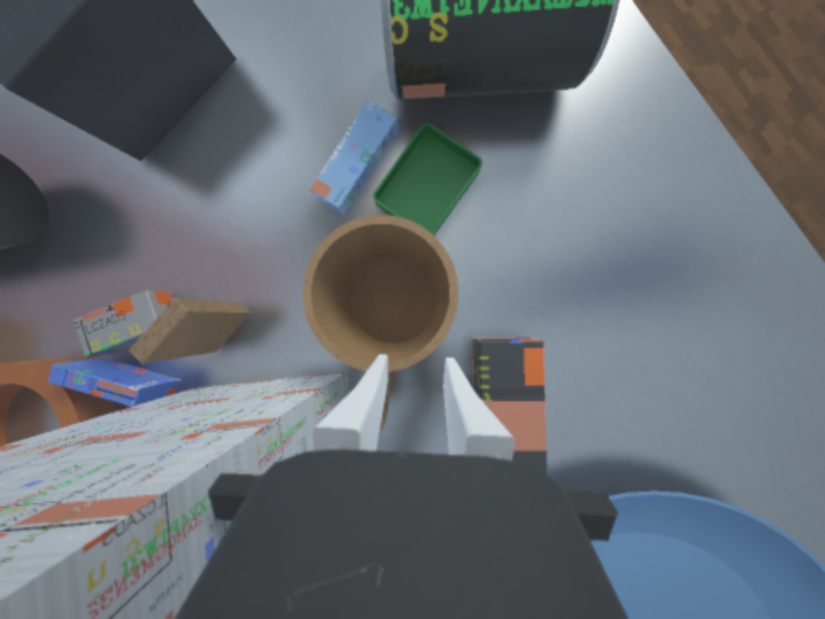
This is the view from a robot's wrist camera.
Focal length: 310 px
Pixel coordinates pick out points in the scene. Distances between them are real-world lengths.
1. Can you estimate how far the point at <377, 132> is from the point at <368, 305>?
Approximately 0.116 meters
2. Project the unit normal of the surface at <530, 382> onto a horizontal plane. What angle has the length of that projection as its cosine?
Approximately 90 deg
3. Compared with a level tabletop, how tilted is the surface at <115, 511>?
Approximately 90 deg
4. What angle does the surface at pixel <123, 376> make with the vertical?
Approximately 2 deg
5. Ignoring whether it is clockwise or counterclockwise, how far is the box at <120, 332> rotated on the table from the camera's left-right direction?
Approximately 21 deg
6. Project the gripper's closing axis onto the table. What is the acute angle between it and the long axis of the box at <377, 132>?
Approximately 59 deg
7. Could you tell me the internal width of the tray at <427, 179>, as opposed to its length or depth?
Approximately 0.046 meters
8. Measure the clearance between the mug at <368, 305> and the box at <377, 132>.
Approximately 0.036 meters
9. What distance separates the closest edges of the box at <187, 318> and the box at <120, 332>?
Approximately 0.020 meters
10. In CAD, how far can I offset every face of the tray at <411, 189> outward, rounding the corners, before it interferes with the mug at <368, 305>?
Approximately 0.013 meters
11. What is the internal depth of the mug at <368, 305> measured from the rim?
Approximately 0.058 meters
